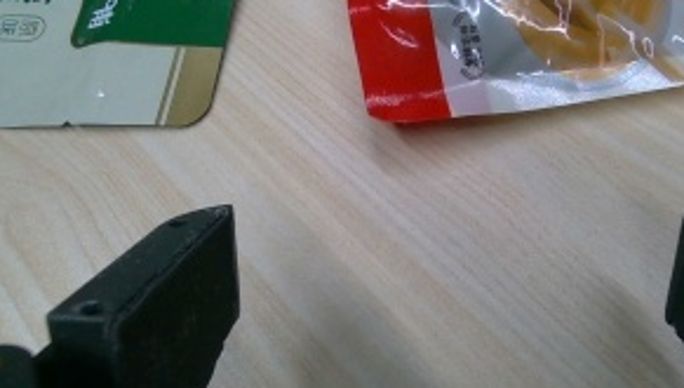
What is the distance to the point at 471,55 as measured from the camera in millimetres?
125

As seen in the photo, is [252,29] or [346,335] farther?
[252,29]

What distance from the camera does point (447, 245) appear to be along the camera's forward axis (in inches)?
4.71

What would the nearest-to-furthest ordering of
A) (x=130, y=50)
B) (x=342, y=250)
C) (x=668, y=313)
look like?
(x=668, y=313)
(x=342, y=250)
(x=130, y=50)

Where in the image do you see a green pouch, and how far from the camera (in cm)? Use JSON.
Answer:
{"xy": [57, 3], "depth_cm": 17.3}

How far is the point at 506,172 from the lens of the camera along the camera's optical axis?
4.91 inches

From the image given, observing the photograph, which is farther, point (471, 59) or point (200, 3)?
point (200, 3)

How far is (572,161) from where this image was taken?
0.403ft

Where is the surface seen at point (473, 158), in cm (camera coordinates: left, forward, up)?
(-3.4, 12.8, 0.9)

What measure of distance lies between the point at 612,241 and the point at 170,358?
0.315ft

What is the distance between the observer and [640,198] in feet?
0.38

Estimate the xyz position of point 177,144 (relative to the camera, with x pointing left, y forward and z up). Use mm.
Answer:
(44, 146, 14)

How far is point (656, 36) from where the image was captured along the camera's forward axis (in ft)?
0.41

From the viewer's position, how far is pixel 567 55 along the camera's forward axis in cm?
12.4

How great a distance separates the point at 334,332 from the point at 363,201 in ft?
0.11

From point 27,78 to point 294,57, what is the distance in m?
0.08

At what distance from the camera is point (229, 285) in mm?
87

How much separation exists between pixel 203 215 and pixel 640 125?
108 mm
